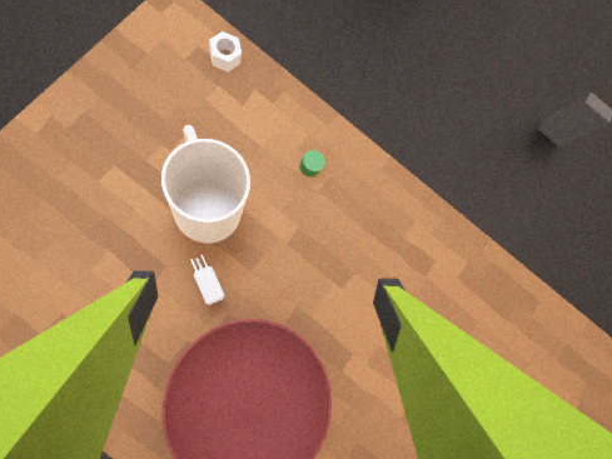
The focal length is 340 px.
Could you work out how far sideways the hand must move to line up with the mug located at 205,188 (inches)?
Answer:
3.3 in left, roughly.
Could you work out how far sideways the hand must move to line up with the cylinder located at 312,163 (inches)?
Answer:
2.1 in right, roughly.
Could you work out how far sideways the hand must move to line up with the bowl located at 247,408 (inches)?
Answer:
1.1 in left, roughly.
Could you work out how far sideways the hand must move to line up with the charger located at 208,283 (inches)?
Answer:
2.8 in left, roughly.
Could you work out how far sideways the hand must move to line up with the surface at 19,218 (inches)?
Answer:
11.6 in left, roughly.
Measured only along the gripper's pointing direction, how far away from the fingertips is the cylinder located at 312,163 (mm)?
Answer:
339 mm more.
